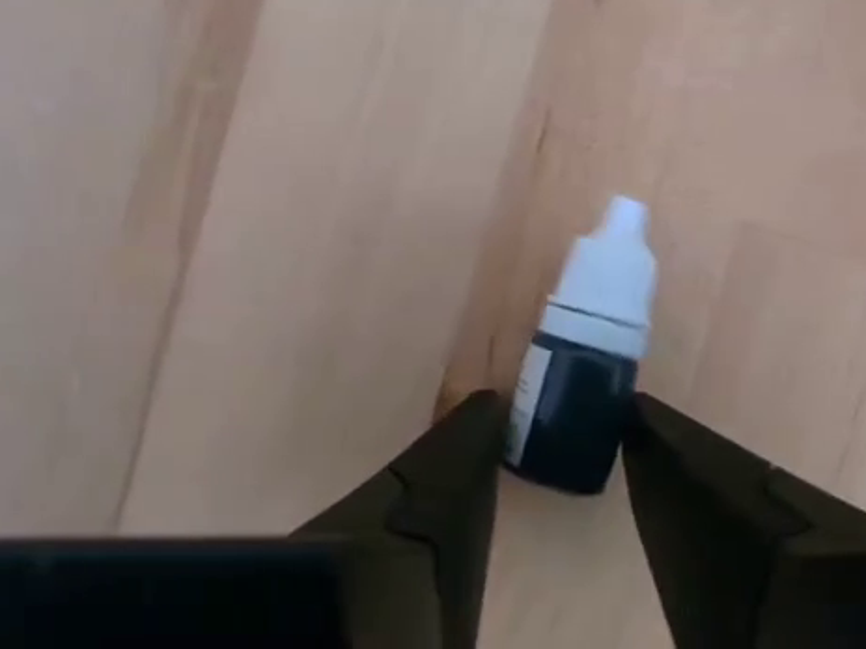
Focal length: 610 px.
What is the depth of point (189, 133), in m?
0.09
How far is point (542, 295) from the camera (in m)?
0.10
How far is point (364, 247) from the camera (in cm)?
9.8
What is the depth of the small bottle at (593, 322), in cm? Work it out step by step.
Physical size ≈ 4.8 cm
Edge pixels: (550, 485), (627, 198)
Apparent size = √((627 − 550)² + (485 − 198)²) = 297 px
Distance from the camera = focal length × physical size ÷ apparent size = 610 × 4.8 ÷ 297 = 9.9 cm
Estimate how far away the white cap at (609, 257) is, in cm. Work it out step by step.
Physical size ≈ 1.4 cm
Edge pixels: (575, 246), (656, 273)
Apparent size = √((656 − 575)² + (273 − 246)²) = 85 px
Distance from the camera = focal length × physical size ÷ apparent size = 610 × 1.4 ÷ 85 = 10.0 cm
